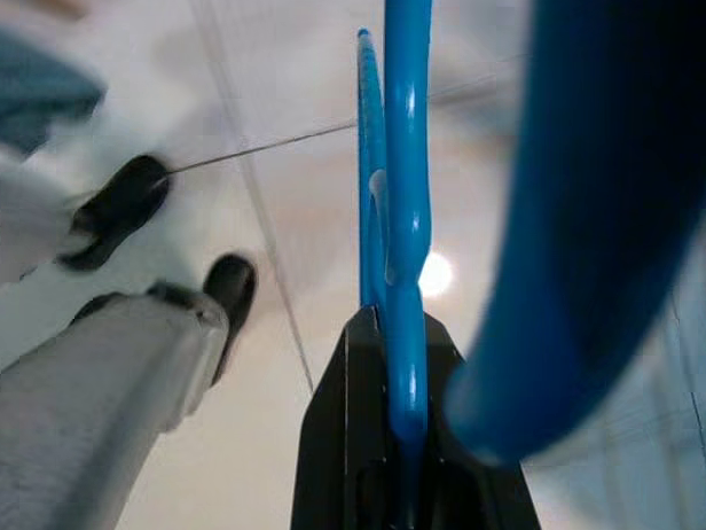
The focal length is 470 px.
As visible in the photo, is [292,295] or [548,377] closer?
[548,377]

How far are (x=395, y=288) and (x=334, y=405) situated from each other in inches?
0.82

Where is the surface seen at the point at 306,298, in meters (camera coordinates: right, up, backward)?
(-0.066, -0.047, -0.659)

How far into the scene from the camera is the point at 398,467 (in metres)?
0.069

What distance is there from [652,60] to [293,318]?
1.893 feet

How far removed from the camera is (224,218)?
0.645m

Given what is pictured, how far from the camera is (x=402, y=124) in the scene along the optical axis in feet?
0.224

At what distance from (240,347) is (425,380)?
0.607 m

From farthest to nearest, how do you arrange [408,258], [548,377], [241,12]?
[241,12] → [548,377] → [408,258]

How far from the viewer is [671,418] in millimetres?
727

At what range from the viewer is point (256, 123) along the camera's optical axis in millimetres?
635

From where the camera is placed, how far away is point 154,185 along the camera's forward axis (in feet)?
1.938

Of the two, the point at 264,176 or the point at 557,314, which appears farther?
the point at 264,176

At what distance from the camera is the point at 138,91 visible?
2.051ft

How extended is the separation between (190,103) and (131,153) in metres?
0.106

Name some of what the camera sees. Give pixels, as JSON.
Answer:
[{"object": "blue plastic hanger", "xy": [406, 161]}]

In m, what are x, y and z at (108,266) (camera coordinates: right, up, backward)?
(-0.340, -0.002, -0.643)

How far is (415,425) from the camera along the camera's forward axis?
0.224 feet
